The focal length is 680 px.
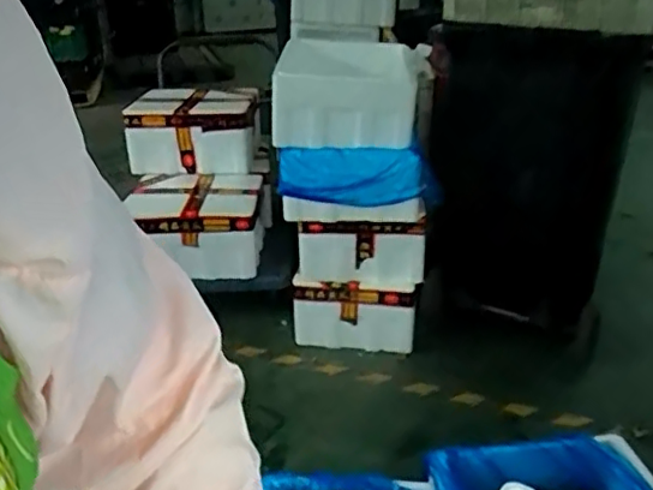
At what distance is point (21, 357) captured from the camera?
24.2 cm

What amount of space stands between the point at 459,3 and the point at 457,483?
1073mm

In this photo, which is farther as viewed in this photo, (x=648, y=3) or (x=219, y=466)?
(x=648, y=3)

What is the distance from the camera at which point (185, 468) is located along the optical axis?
358 millimetres

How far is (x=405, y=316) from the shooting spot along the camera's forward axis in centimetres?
195.9

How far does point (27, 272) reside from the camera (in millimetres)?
227

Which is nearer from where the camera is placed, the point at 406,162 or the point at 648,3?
the point at 648,3

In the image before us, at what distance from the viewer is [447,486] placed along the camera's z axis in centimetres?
133.9

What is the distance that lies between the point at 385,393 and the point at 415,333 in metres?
0.23

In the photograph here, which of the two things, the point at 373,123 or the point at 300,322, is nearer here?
the point at 373,123

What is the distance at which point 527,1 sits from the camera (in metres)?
1.55

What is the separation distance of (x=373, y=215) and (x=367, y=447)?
0.62m

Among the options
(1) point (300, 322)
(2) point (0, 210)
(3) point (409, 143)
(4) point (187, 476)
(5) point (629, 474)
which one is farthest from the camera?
(1) point (300, 322)

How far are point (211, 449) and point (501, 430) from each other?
1621 millimetres

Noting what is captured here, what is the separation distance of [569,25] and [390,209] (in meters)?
0.60

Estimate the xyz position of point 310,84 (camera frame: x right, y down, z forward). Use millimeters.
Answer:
(-39, -386, 1641)

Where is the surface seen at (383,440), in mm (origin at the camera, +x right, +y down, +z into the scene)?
(153, 525, 1835)

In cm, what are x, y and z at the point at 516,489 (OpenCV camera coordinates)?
(30.7, 39.4, 109.8)

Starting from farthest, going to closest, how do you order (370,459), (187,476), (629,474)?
1. (370,459)
2. (629,474)
3. (187,476)

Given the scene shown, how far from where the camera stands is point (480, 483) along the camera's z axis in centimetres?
137.8

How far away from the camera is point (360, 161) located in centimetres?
166.2

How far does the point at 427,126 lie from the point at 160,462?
70.44 inches

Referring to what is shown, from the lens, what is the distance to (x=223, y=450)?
36.4 cm
